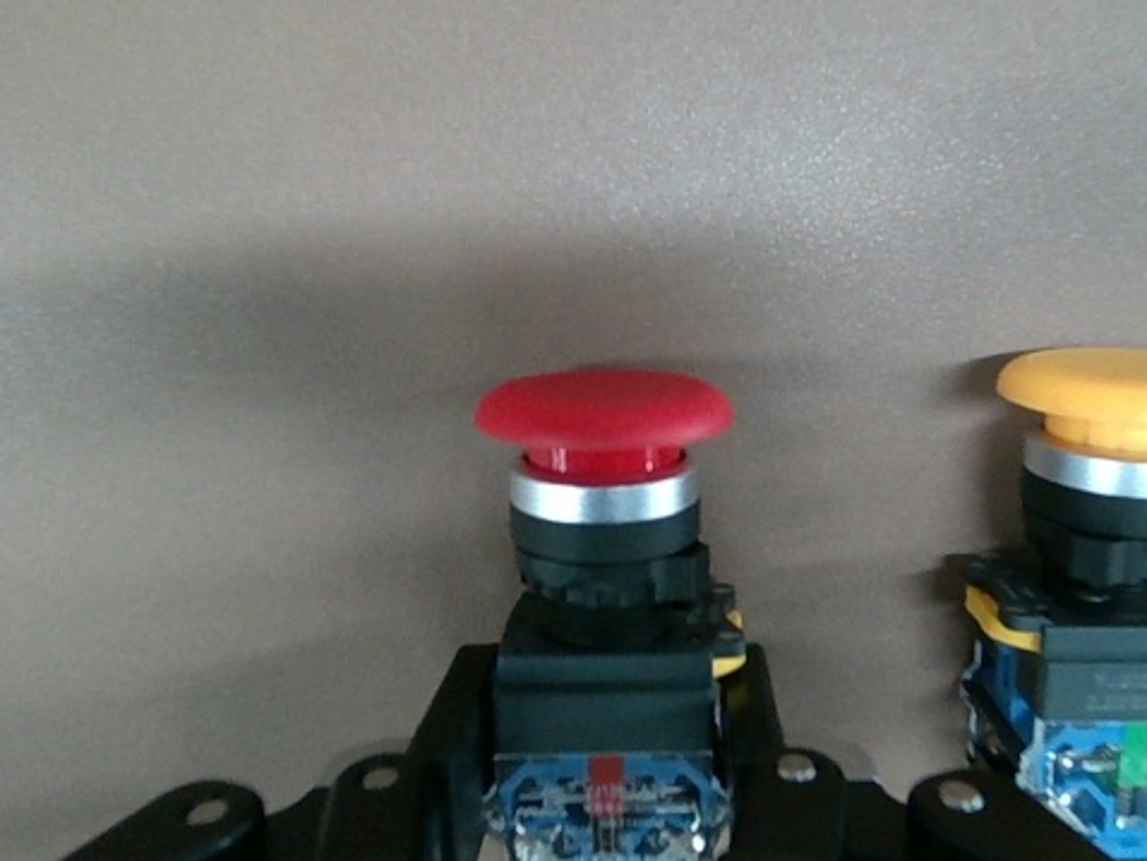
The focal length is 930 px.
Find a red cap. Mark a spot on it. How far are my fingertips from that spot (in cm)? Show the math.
Where the fingertips would meet: pixel (608, 694), depth ≈ 16.4 cm
Red cap: pixel (593, 425), depth ≈ 13.0 cm
Ahead = object depth − fingertip depth = 13.0 − 16.4 = -3.4 cm
Right of the fingertips ≈ 0.0 cm
Down from the fingertips ≈ -5.0 cm
Distance = √(ahead² + right² + down²) = √((-3.4)² + 0.0² + (-5.0)²) = 6.0 cm
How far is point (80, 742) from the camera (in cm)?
16.2
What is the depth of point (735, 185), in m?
0.157
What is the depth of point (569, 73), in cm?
15.4
